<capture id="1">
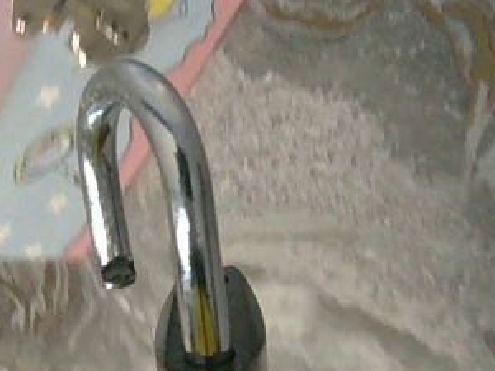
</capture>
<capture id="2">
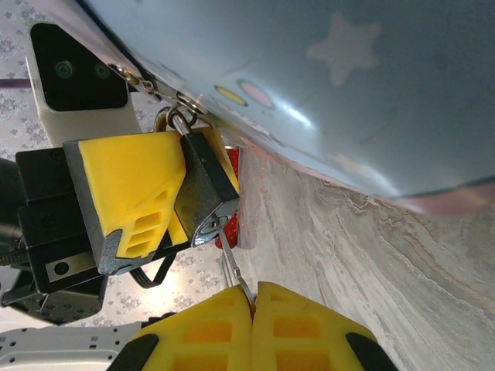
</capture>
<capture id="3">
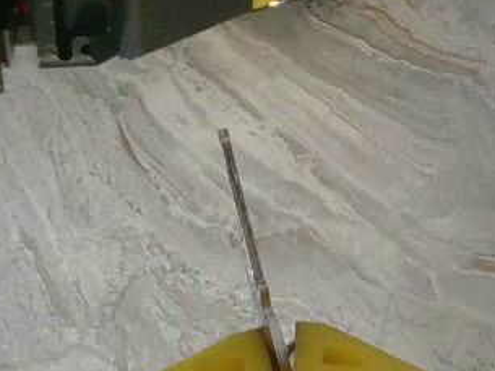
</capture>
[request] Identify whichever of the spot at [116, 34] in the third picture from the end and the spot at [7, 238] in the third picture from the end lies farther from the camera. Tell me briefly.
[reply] The spot at [7, 238] in the third picture from the end, I'd say.
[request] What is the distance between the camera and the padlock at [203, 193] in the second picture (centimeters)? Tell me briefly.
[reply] About 9.3 cm.
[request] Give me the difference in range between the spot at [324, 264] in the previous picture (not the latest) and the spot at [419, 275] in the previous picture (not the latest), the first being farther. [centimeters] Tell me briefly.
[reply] Roughly 8.5 cm.
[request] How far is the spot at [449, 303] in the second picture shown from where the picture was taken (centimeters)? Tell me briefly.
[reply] The spot at [449, 303] in the second picture shown sits about 10.8 cm away.
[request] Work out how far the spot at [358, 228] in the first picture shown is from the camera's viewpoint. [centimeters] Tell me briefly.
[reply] Looks like 16.4 cm.
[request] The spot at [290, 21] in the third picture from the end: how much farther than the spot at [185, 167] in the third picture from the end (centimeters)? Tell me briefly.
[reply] 10.9 cm more distance.
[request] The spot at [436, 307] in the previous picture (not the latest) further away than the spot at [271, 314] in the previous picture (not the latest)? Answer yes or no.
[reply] yes
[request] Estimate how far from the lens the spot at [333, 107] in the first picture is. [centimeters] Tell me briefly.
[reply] Looks like 17.2 cm.
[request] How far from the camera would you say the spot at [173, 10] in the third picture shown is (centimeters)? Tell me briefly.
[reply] Close to 13.2 cm.
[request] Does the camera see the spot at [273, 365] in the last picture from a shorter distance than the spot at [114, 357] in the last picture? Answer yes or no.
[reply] yes
